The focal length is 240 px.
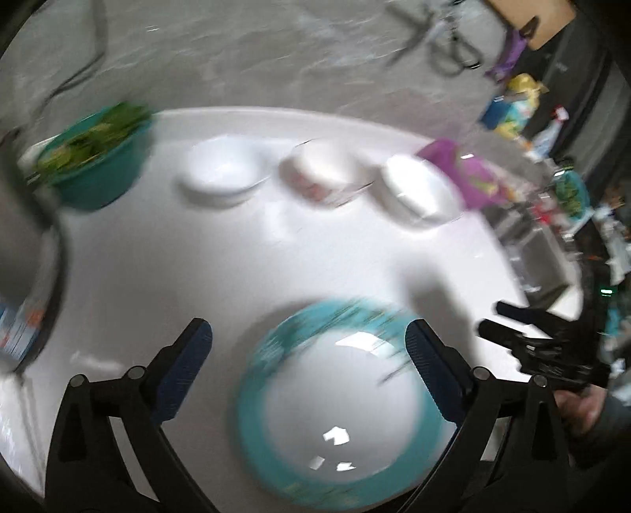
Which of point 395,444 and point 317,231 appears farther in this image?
point 317,231

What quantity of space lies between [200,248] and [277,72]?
0.883 feet

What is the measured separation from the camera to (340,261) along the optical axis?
0.281 meters

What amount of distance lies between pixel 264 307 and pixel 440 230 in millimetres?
324

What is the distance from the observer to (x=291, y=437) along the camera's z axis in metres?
0.167

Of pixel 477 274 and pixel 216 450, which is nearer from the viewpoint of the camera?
pixel 216 450

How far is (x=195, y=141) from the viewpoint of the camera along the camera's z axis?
32.4 cm

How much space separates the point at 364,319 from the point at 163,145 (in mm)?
388

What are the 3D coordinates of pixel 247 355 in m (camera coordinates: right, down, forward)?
(-0.056, 0.089, 0.202)

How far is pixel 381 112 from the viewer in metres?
0.382

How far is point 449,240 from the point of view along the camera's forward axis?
1.210ft

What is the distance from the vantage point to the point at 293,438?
0.547 feet

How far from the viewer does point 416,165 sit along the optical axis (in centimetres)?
41.8

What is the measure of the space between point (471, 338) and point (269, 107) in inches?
17.47

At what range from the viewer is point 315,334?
0.744ft

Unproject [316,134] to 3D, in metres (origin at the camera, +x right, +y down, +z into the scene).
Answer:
(0.012, -0.211, 0.383)

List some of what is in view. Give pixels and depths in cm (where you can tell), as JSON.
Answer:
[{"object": "purple bowl", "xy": [469, 174]}, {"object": "white table", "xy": [178, 276], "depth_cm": 22.4}]

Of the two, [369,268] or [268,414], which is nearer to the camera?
[268,414]
